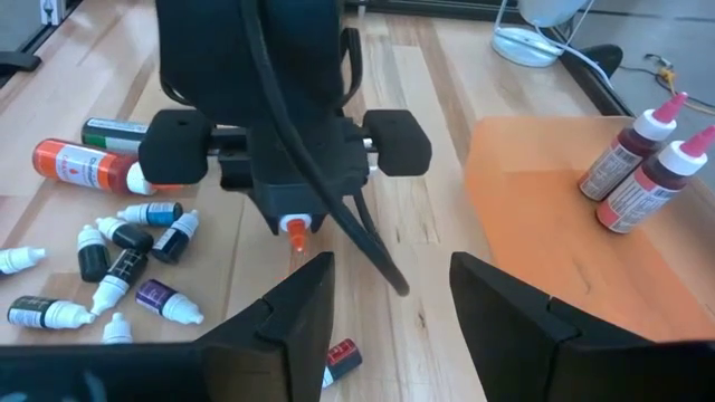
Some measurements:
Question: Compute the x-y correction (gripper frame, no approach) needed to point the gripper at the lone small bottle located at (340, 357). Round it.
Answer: 2 centimetres left, then 12 centimetres down

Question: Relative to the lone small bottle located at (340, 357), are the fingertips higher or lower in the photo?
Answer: higher

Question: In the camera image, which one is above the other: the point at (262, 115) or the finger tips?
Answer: the point at (262, 115)

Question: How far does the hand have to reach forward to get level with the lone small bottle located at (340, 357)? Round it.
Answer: 9 centimetres

